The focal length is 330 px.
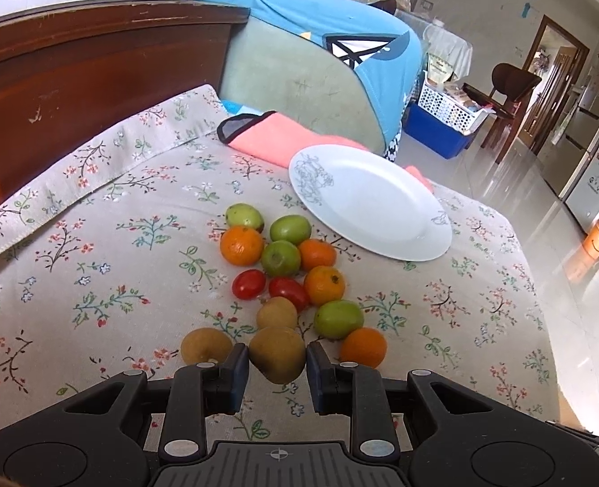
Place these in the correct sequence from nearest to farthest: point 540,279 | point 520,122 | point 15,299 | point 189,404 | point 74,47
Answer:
point 189,404 → point 15,299 → point 74,47 → point 540,279 → point 520,122

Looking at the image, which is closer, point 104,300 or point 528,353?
point 104,300

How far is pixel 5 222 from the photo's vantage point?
0.631ft

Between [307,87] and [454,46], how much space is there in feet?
7.304

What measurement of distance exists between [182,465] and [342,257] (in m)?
0.259

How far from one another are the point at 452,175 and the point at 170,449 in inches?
71.18

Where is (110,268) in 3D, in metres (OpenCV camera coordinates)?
(-0.140, 0.017, 0.220)

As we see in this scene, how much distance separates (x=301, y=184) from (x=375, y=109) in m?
0.258

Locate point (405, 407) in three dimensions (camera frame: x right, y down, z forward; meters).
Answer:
(0.034, 0.050, 0.091)

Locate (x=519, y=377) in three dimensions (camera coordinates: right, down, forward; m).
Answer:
(0.218, 0.125, 0.255)

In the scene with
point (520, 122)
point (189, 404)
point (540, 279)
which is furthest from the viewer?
point (520, 122)

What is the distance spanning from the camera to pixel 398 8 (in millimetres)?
1885

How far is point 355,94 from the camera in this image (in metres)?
0.506

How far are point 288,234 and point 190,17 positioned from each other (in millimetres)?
316

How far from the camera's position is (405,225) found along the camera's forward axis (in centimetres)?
36.9

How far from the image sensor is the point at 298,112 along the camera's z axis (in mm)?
554

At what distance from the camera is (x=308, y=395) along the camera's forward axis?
0.194m

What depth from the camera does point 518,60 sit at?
11.085 feet

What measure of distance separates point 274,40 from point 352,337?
0.499m

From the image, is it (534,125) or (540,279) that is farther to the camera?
(534,125)

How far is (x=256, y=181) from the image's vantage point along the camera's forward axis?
35.6 cm

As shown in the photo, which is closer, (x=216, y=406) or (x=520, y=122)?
(x=216, y=406)

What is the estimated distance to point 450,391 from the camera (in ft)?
0.274
